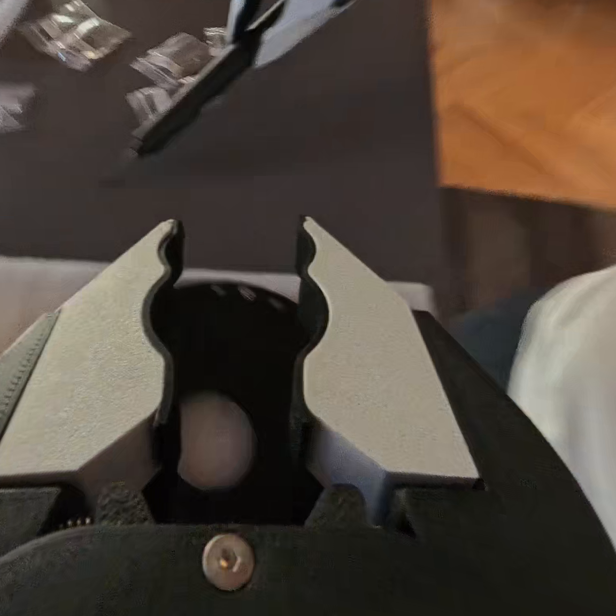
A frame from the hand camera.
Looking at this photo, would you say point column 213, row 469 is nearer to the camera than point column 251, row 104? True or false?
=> True
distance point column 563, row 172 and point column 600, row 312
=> It comes to 170.5 cm.
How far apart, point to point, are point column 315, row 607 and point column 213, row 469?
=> Looks like 16.0 cm.
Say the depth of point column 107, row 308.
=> Its depth is about 8.9 cm.
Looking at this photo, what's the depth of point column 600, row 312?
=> Around 34.0 cm.
